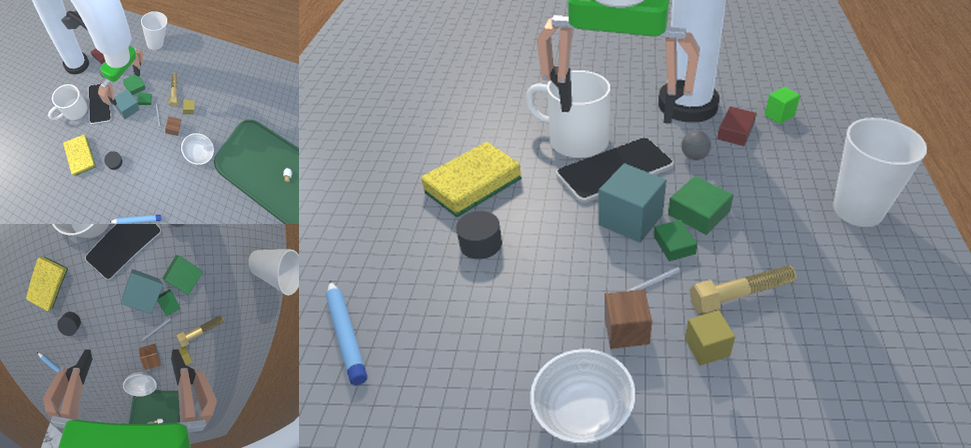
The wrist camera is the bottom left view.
Question: How far is the cube at pixel (149, 356) from where the picture was taken? Roughly is fine. Spell it out.
Answer: thirty-five centimetres

Question: How do the spot at (263, 341) and the bolt at pixel (198, 330) compare, which is closer to the camera?
Answer: the bolt at pixel (198, 330)

Question: What is the distance between the camera and the cap at pixel (69, 323)? Roughly is fine. Spell it out.
Answer: thirty centimetres

Question: What distance separates the spot at (129, 372) from the camera? Roughly is fine. Spell it out.
Answer: forty-two centimetres

Question: Please tell me the depth of the phone at pixel (122, 242) as seen from the camera. Roughly is fine. Spell it out.
Answer: twenty-five centimetres

